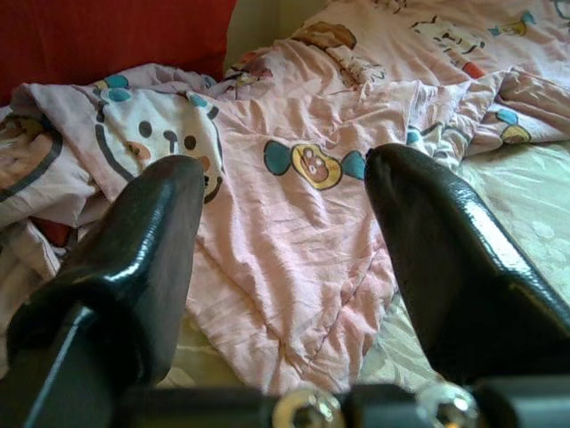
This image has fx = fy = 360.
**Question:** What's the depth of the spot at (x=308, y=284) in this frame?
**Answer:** approximately 36.9 cm

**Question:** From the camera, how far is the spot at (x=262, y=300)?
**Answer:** approximately 35.2 cm

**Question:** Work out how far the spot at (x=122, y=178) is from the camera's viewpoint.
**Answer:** approximately 39.4 cm

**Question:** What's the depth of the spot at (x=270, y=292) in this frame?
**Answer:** approximately 35.8 cm

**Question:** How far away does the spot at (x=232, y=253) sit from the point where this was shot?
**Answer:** approximately 38.2 cm

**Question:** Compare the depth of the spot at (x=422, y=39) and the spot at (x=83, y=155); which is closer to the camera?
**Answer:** the spot at (x=83, y=155)

